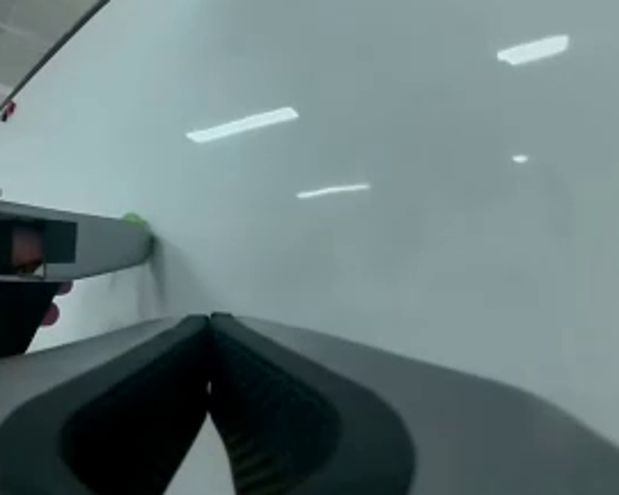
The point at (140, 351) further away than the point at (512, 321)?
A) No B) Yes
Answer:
A
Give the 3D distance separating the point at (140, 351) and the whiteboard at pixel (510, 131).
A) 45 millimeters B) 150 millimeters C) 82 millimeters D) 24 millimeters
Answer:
B
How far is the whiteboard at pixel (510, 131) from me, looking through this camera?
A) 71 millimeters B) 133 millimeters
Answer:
B
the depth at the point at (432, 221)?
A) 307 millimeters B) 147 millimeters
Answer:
B
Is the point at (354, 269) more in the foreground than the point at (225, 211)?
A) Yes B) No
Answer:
A
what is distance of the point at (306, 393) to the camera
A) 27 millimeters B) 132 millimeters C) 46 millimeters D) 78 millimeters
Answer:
D
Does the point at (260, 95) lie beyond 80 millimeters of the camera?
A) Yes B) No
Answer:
A
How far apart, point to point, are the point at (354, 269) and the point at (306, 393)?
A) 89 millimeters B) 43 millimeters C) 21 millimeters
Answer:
A
